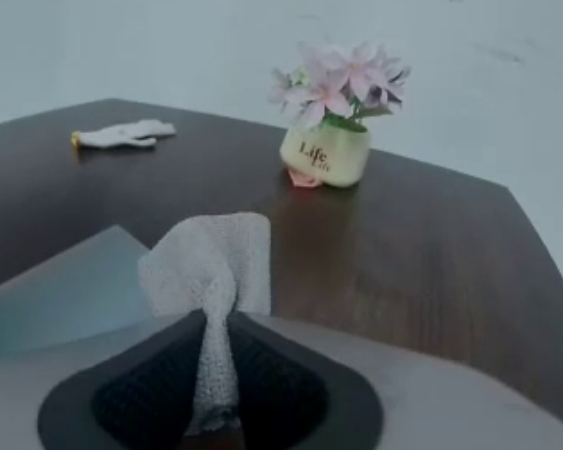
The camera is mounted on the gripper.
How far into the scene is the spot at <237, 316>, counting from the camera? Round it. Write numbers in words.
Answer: Eleven centimetres
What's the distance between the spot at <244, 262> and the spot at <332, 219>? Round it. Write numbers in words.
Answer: Twenty centimetres
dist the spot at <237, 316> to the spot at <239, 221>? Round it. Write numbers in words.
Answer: Five centimetres
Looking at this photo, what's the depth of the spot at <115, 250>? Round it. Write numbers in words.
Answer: Twenty centimetres
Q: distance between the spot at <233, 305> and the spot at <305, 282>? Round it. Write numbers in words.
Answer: Twelve centimetres
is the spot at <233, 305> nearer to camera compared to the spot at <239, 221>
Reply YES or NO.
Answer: YES
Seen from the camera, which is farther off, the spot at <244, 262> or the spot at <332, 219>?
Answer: The spot at <332, 219>
